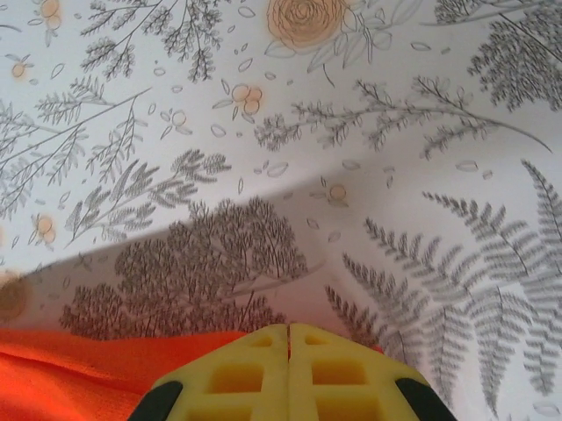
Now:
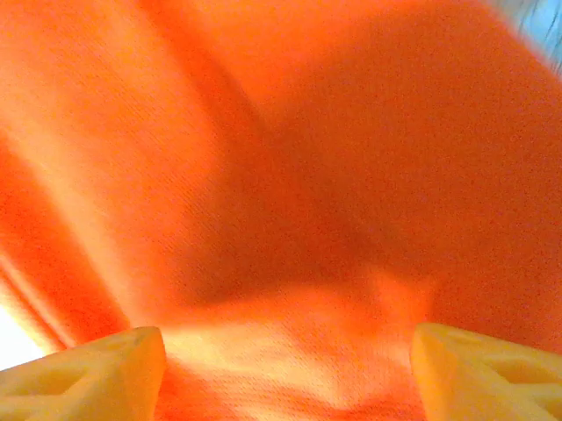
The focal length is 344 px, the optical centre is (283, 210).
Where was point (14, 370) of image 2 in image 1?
on the gripper
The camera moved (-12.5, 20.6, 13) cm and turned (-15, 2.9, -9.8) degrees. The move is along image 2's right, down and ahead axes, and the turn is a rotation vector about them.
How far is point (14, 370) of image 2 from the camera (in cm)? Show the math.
In image 1: it moves with the camera, so can't triangulate
Estimated depth ≈ 6.8 cm
